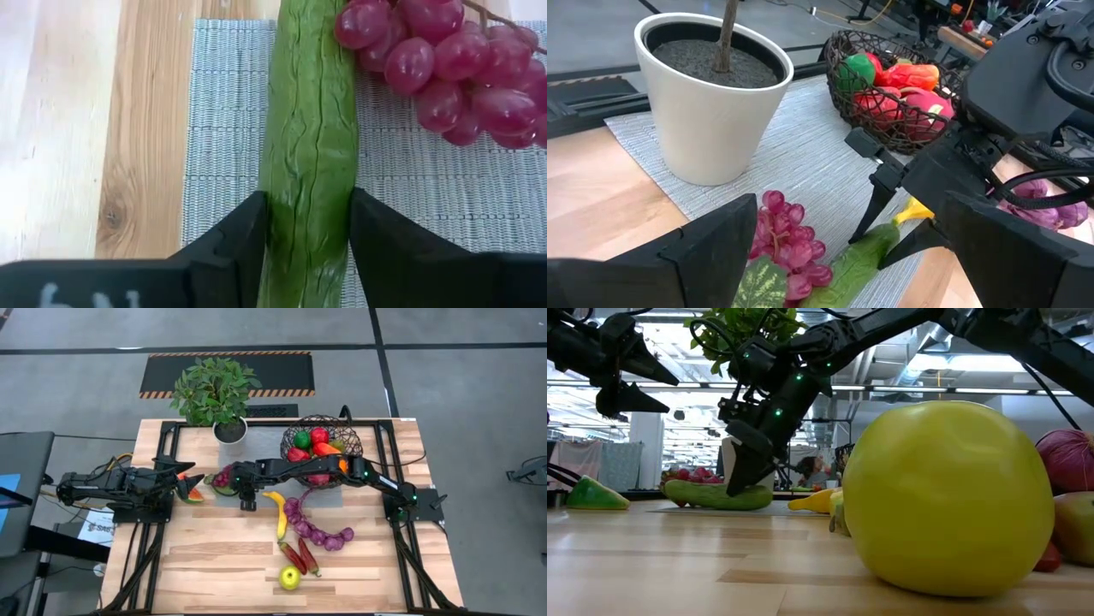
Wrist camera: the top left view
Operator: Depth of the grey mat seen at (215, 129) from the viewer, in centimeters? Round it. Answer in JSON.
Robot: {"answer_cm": 14}
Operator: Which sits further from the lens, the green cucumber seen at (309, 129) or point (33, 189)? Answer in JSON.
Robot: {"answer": "point (33, 189)"}
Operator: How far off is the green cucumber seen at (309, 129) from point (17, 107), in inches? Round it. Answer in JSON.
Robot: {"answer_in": 6}
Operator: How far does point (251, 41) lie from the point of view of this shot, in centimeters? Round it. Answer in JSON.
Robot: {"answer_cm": 15}
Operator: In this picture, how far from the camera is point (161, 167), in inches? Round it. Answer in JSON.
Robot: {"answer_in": 5}
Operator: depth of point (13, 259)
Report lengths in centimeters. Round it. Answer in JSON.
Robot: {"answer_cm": 12}
